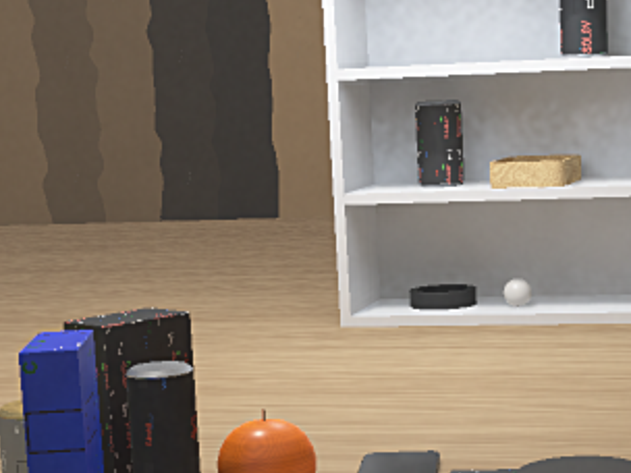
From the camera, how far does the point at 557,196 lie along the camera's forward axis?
2.311m

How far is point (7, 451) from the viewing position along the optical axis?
53.25 inches

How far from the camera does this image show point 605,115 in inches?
96.60

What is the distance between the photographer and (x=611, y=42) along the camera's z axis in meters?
2.440

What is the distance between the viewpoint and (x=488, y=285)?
2529 mm

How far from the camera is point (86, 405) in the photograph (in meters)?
1.168

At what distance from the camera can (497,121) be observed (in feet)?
8.200

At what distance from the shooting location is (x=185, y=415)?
136.4 centimetres
